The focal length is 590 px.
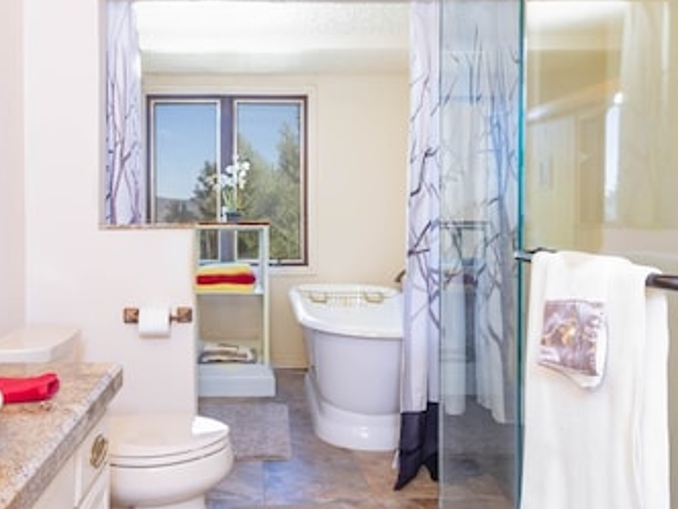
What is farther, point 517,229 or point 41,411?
point 517,229

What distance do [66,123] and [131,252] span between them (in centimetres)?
56

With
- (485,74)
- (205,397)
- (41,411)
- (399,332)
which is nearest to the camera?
(41,411)

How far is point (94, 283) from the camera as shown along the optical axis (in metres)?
2.19

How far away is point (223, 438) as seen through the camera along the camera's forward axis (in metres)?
1.89

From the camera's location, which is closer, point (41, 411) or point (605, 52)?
point (41, 411)

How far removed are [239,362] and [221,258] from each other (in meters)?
0.84

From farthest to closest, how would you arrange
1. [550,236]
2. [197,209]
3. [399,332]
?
[197,209] → [399,332] → [550,236]

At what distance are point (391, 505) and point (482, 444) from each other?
81 cm

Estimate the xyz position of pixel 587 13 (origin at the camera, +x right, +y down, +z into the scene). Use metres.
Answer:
(0.69, -0.69, 1.72)

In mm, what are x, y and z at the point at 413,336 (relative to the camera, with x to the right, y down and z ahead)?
(303, 343, 2583)

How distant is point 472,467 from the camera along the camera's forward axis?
6.20ft

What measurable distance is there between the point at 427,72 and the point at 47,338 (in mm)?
1830

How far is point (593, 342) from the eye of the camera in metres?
1.09

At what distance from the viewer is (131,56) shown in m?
2.39

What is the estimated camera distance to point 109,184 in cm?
232

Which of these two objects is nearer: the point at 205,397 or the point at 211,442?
the point at 211,442

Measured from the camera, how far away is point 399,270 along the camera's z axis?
4.57m

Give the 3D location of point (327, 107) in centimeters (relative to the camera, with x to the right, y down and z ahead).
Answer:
(-10, -113, 443)

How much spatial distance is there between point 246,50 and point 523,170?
263 centimetres

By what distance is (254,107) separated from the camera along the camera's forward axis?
442 centimetres

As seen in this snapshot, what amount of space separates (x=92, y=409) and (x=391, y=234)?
3.53 meters

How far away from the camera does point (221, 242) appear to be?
4.28 m
